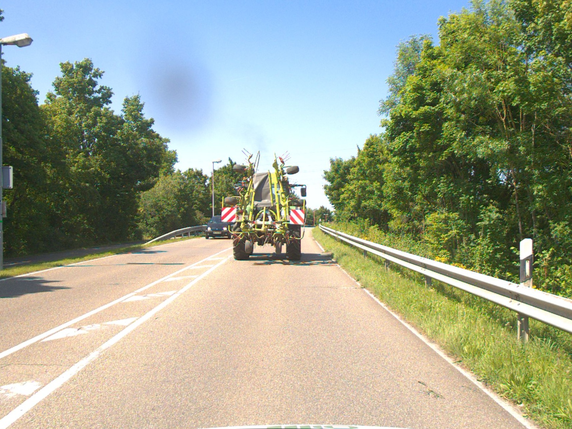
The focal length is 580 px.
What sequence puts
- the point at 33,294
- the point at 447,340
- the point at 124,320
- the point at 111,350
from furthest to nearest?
the point at 33,294
the point at 124,320
the point at 447,340
the point at 111,350

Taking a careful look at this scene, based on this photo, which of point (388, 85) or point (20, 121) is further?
point (388, 85)

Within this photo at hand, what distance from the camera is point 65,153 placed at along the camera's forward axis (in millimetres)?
28644

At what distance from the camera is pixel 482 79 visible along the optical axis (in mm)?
17370

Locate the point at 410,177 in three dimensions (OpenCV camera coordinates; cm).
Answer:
(505, -143, 2337)

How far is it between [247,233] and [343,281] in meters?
4.92

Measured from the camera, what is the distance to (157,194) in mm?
54948

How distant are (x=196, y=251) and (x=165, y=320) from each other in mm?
15555

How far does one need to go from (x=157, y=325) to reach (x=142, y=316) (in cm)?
74

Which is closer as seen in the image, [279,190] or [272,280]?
[272,280]

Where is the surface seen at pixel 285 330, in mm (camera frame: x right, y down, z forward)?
(-4, 1447, 7564)

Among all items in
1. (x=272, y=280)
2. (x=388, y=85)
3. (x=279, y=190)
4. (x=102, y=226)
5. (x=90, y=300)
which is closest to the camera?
(x=90, y=300)

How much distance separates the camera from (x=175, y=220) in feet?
186

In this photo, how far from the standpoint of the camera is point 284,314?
345 inches

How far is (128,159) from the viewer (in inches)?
1640

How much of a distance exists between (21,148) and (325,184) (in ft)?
142

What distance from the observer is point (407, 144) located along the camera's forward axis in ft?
74.8

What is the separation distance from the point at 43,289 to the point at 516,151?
13785mm

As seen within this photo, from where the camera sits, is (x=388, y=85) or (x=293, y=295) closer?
(x=293, y=295)

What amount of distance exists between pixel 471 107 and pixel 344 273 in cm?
625

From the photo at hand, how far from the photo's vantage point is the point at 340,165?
62781mm

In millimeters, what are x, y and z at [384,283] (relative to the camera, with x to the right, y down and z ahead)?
(1960, 1300, 11470)

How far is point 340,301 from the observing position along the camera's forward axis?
10.2 meters
